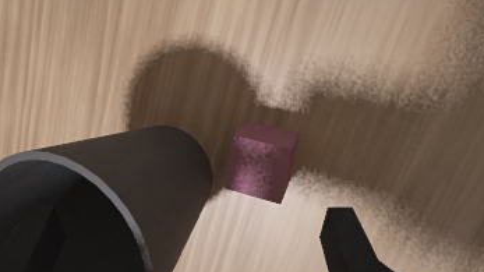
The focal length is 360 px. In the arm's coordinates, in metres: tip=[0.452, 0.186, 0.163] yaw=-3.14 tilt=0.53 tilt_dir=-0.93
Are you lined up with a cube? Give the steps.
Cube: pixel (261, 161)
Spot straight below the gripper: (239, 164)
Error right in the image ≈ 0.017 m
Error up in the image ≈ 0.013 m
Image right, in the arm's axes = (cos(yaw), sin(yaw)) = (cos(-3.14), sin(-3.14)) = (-1.000, -0.002)
Image up, in the arm's axes = (-sin(yaw), cos(yaw)) = (0.002, -1.000)
Move = error right · image right + error up · image up = 0.017 · (-1.000, -0.002) + 0.013 · (0.002, -1.000) = (-0.017, -0.013) m
Goal = tip + move = (0.452, 0.186) + (-0.017, -0.013) = (0.435, 0.173) m
Length of the move = √((-0.017)² + (-0.013)²) = 0.021 m
Lined up (within 0.02 m)? 0.021 ≥ 0.02, so no
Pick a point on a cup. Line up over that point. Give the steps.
Cup: pixel (96, 233)
Spot straight below the gripper: (239, 164)
Error right in the image ≈ -0.064 m
Error up in the image ≈ -0.032 m
Image right, in the arm's axes = (cos(yaw), sin(yaw)) = (cos(-3.14), sin(-3.14)) = (-1.000, -0.002)
Image up, in the arm's axes = (-sin(yaw), cos(yaw)) = (0.002, -1.000)
Move = error right · image right + error up · image up = -0.064 · (-1.000, -0.002) + (-0.032) · (0.002, -1.000) = (0.064, 0.032) m
Goal = tip + move = (0.452, 0.186) + (0.064, 0.032) = (0.516, 0.218) m
Length of the move = √(0.064² + 0.032²) = 0.072 m
Lined up already (within 0.02 m)? 0.072 ≥ 0.02, so no
